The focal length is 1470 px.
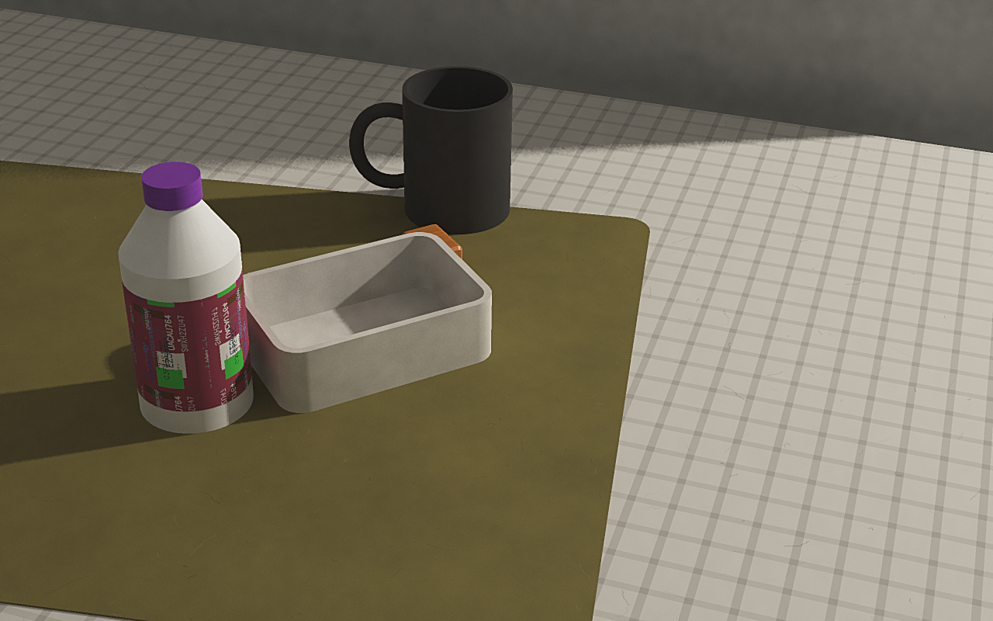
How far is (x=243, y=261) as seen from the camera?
963 millimetres

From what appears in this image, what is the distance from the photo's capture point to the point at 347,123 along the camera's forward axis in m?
1.144

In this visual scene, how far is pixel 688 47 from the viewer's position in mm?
1227

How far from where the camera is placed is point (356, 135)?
3.249 ft

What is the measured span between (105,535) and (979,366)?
1.672ft

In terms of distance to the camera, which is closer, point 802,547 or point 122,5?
point 802,547

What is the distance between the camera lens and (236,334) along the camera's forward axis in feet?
2.603

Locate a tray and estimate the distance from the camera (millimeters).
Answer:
[360,305], 915 millimeters

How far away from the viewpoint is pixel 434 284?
36.48 inches

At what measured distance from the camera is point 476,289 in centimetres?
87.0

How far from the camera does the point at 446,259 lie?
2.951ft

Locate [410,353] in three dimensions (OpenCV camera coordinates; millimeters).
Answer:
(-49, 25, 840)

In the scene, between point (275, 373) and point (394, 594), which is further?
point (275, 373)

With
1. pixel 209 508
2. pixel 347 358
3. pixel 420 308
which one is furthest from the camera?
pixel 420 308

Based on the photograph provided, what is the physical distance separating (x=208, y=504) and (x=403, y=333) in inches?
5.87

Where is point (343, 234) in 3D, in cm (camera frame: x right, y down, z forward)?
(-10.4, -5.2, 99.6)

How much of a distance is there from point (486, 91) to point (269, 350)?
0.284m

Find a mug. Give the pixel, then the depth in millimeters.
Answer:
[448,148], 963 millimeters

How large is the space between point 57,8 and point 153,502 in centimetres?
79.2
